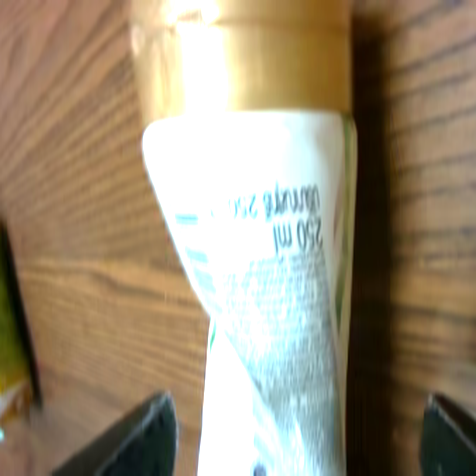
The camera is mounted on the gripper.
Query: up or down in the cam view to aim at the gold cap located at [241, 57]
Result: Up
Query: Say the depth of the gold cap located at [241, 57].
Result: 8.2 cm
